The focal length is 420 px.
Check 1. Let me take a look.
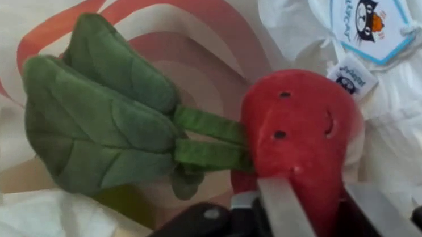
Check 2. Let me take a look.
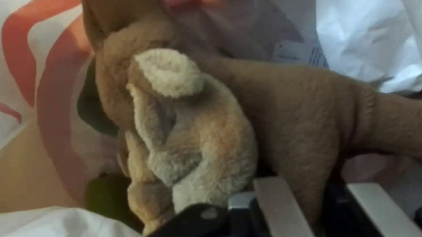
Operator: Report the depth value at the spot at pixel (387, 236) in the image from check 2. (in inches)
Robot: 4.0 inches
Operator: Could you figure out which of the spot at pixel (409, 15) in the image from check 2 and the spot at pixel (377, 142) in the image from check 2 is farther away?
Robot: the spot at pixel (409, 15) in the image from check 2
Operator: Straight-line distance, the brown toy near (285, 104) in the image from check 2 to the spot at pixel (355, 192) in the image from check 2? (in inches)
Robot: 1.4 inches
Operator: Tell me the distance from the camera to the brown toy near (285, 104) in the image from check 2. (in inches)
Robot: 5.3 inches
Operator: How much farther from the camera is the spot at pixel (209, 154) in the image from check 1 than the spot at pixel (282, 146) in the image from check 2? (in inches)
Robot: 0.9 inches
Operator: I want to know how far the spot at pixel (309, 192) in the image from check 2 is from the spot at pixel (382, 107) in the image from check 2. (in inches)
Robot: 1.5 inches
